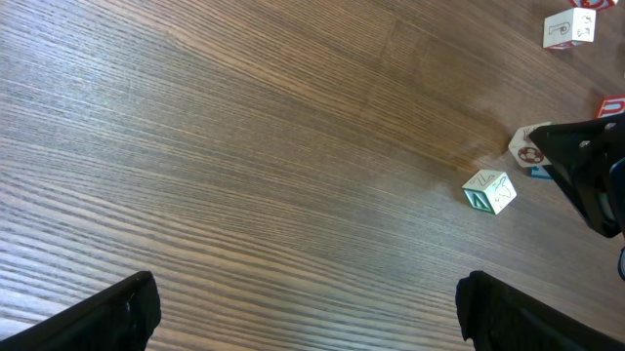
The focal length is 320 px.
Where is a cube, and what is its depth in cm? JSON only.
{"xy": [489, 189], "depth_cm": 28.9}
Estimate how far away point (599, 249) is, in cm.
39.1
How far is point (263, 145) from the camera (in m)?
0.255
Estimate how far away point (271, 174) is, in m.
0.259
